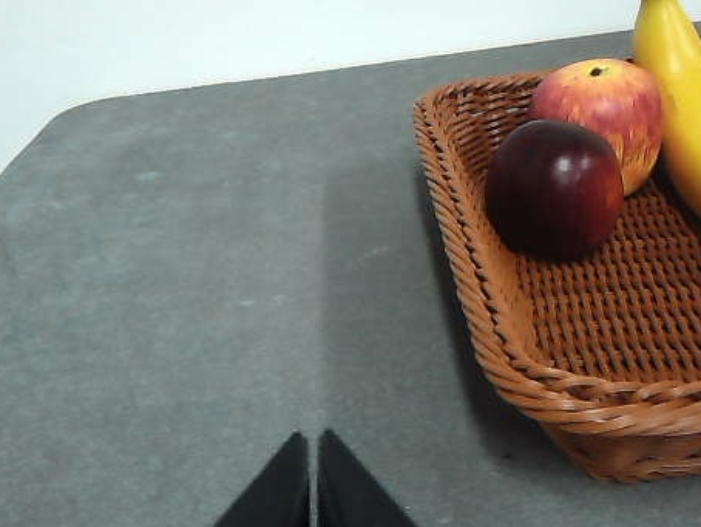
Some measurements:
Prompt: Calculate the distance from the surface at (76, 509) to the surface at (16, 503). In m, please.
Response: 0.027 m

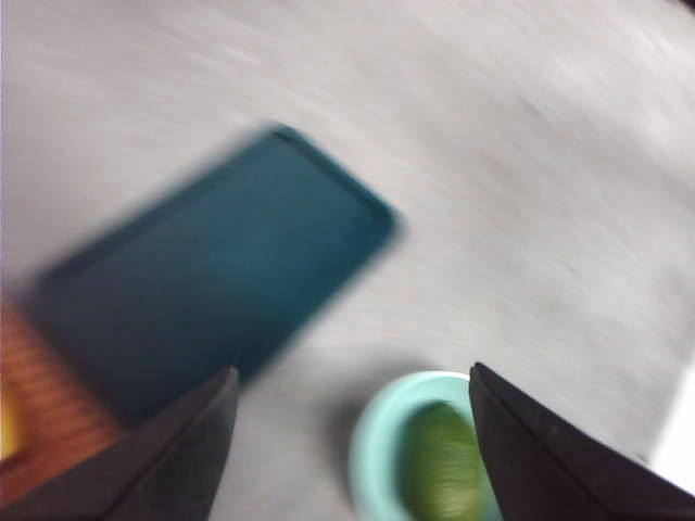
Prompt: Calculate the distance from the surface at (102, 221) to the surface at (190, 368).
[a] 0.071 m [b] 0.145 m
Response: [b] 0.145 m

